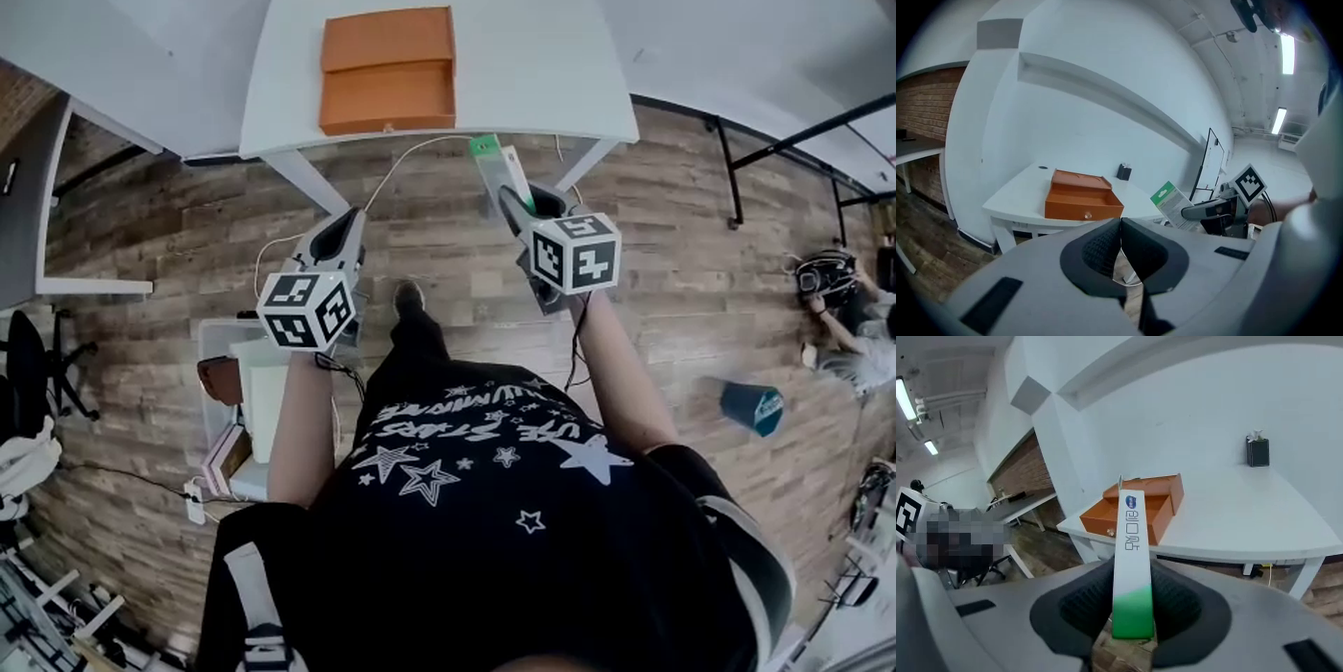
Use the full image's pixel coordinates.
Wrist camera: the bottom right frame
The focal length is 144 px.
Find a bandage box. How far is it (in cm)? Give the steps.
Location: (1131, 561)
Opposite edges: (1114, 561), (1149, 561)
Apparent span = 1149 - 1114 = 35 px
Actual span ≈ 2.4 cm
Depth = focal length · actual span / apparent span = 144 · 2.4 / 35 = 9.9 cm
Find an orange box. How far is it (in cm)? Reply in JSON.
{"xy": [1160, 519], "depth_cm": 34.7}
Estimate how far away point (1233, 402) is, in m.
0.614
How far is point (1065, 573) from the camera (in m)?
0.078
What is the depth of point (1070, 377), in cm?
84.4
